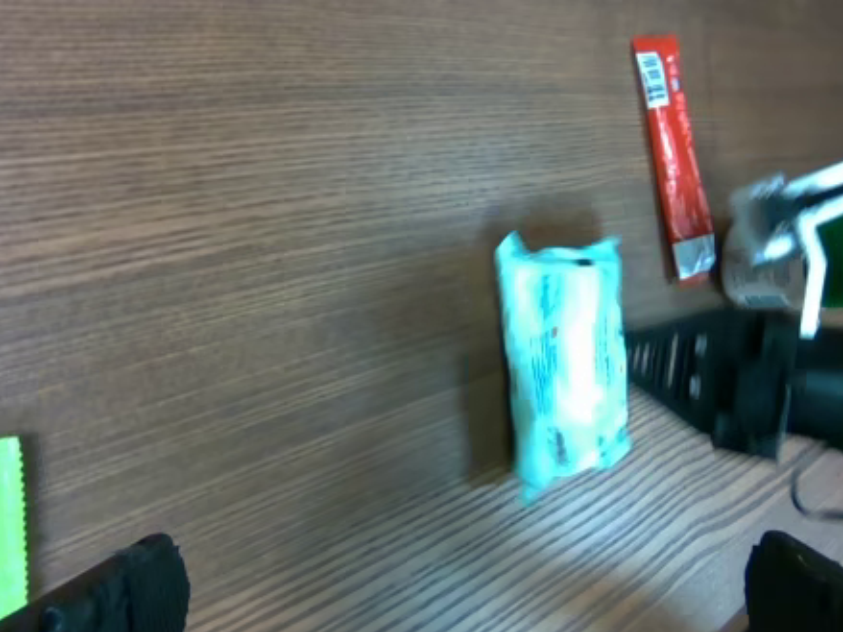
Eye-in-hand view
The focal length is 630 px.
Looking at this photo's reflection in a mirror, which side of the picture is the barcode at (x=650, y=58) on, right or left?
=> left
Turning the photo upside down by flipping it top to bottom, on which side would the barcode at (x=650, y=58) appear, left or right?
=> right
